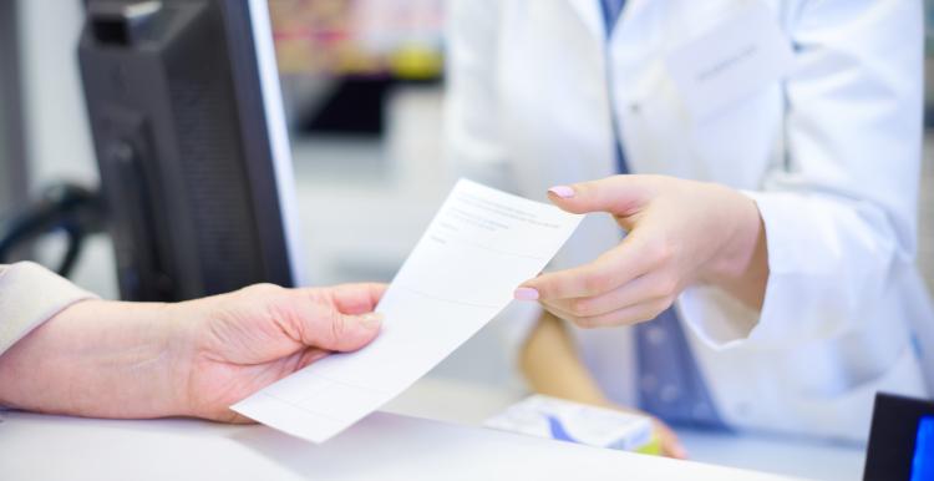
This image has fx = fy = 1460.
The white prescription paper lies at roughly 78 cm from the camera.
